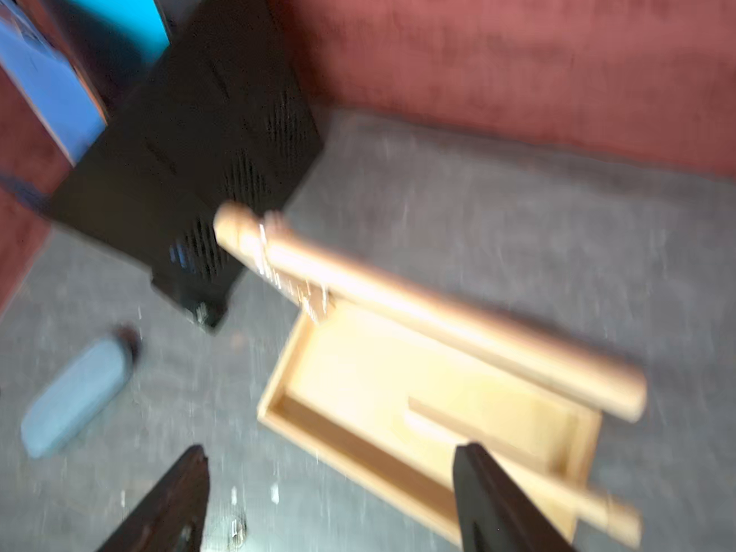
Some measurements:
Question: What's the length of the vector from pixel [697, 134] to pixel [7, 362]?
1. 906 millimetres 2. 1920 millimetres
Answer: 1

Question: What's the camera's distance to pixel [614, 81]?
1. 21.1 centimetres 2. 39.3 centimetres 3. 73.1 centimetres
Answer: 2

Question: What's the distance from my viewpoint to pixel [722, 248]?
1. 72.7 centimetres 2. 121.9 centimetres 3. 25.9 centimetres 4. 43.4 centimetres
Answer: 4

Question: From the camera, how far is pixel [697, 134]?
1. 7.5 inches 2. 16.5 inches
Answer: 2

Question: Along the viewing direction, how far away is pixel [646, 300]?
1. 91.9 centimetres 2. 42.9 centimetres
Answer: 2

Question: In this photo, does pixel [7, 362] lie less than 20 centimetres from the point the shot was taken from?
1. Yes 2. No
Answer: 2

